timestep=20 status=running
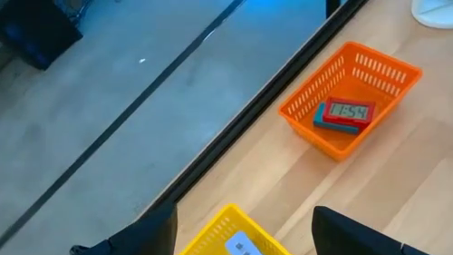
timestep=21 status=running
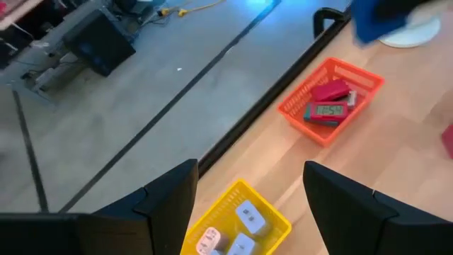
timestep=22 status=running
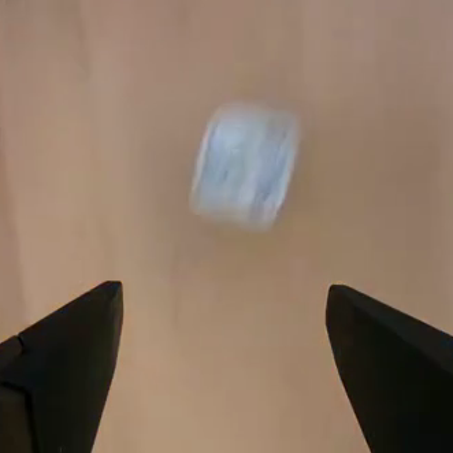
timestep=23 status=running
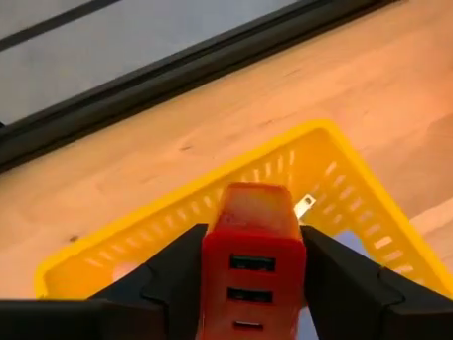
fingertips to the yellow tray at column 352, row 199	7 centimetres.
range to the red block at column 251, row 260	8 centimetres.
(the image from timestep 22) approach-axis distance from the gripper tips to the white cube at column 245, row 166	5 centimetres.
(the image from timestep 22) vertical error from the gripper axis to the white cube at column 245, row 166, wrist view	Up: 2 centimetres.
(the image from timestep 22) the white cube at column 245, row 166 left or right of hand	Right.
